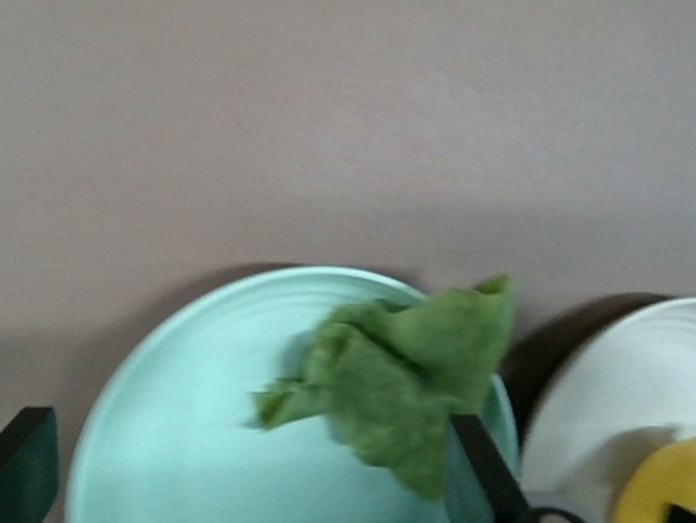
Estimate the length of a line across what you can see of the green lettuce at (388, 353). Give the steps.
True size ~ 7.9 cm
Edge pixels: (321, 324), (487, 396)
Size in pixels = sqrt((487 - 321)**2 + (396 - 324)**2) = 181 px
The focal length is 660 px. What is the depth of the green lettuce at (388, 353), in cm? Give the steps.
Distance from the camera = focal length * true size / size in pixels = 660 * 7.9 / 181 = 28.8 cm
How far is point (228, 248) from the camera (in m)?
0.296
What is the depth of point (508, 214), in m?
0.330
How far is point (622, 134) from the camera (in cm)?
34.5
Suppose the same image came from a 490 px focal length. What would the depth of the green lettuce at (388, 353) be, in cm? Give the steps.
Distance from the camera = focal length * true size / size in pixels = 490 * 7.9 / 181 = 21.4 cm
